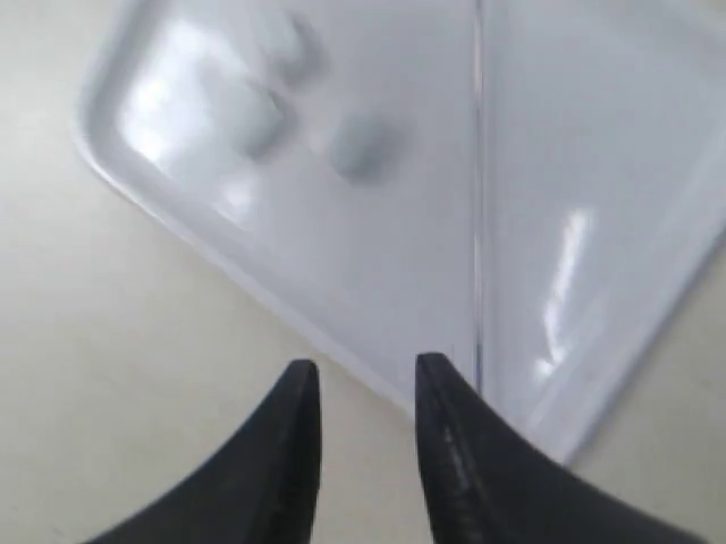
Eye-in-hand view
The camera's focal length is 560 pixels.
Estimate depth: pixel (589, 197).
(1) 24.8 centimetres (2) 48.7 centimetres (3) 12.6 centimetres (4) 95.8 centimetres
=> 1
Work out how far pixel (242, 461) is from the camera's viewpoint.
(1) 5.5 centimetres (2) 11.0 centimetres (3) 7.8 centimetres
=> 3
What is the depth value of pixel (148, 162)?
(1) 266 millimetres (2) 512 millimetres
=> 1
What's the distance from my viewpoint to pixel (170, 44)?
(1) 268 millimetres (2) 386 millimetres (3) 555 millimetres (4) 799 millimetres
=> 1
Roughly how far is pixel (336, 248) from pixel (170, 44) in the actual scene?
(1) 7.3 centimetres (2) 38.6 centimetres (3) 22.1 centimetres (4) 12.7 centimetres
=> 4
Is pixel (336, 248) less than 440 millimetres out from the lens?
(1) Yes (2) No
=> 1
